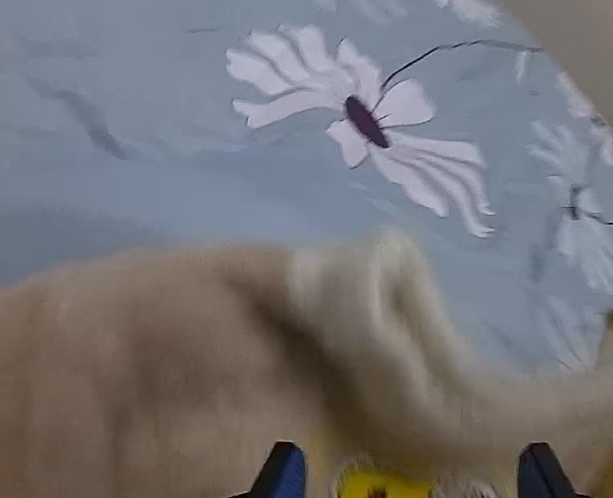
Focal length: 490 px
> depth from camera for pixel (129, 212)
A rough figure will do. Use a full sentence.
The distance between the lens and pixel (129, 212) is 27 centimetres.
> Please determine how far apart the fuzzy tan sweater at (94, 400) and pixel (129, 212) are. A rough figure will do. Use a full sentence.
The actual distance between the fuzzy tan sweater at (94, 400) and pixel (129, 212) is close to 15 centimetres.
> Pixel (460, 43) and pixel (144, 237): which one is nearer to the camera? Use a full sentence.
Depth-wise, of pixel (460, 43) and pixel (144, 237), the nearer is pixel (144, 237).
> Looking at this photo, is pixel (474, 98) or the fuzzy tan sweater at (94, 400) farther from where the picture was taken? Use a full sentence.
Comparing how far pixel (474, 98) and the fuzzy tan sweater at (94, 400) are from the camera, the farther is pixel (474, 98).
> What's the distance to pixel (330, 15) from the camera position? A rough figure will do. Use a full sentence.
The z-distance from the camera to pixel (330, 15) is 45 centimetres.
